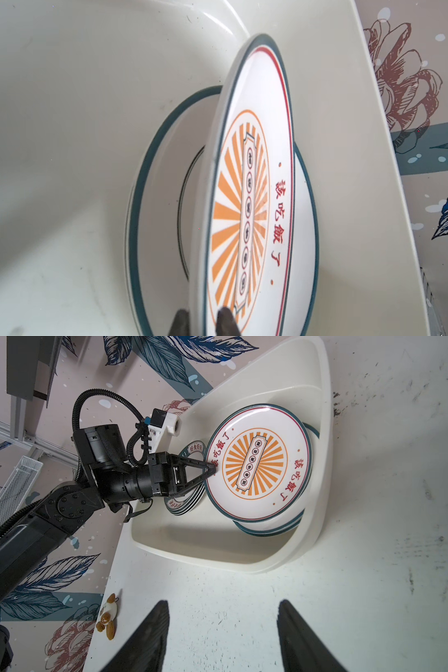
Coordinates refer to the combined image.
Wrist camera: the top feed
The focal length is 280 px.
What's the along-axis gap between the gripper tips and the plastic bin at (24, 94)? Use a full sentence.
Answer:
Along the gripper's pointing direction, the plastic bin at (24, 94) lies ahead of the fingertips by 5.9cm.
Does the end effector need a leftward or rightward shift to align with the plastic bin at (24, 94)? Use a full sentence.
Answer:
To reach the plastic bin at (24, 94), the hand has to go left.
